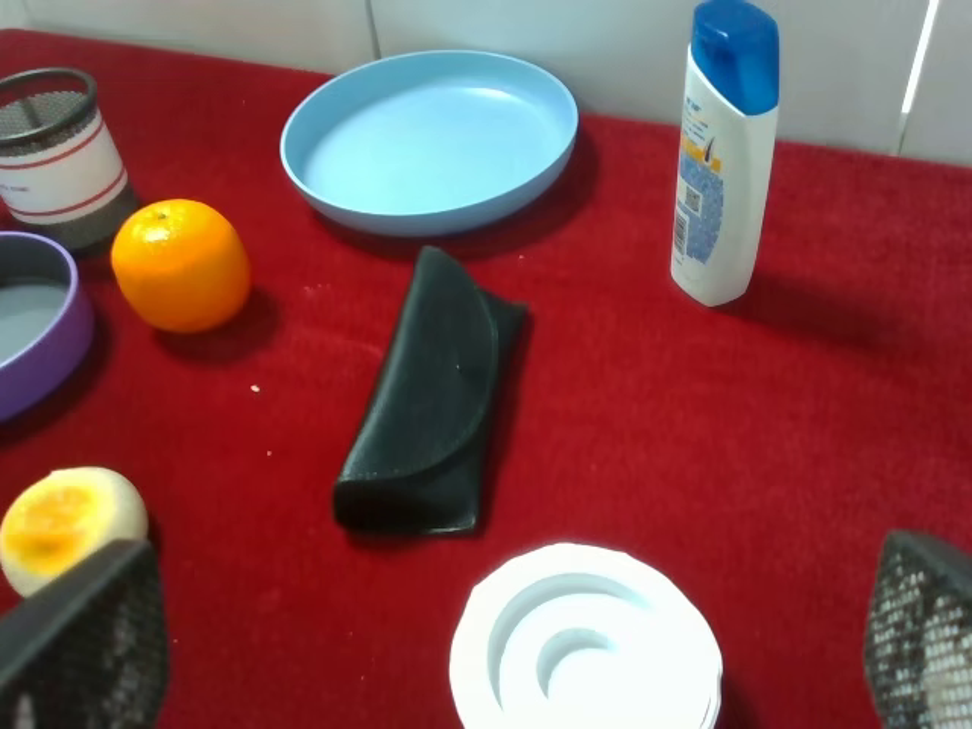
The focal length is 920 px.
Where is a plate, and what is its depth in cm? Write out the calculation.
Pixel: (433, 143)
Endpoints: (281, 151), (575, 136)
Apparent size = √((575 − 281)² + (151 − 136)²) = 294 px
Physical size ≈ 20.3 cm
Distance = focal length × physical size ÷ apparent size = 920 × 20.3 ÷ 294 = 63.5 cm
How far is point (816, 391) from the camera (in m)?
0.494
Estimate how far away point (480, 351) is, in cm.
49.5
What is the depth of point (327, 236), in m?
0.621
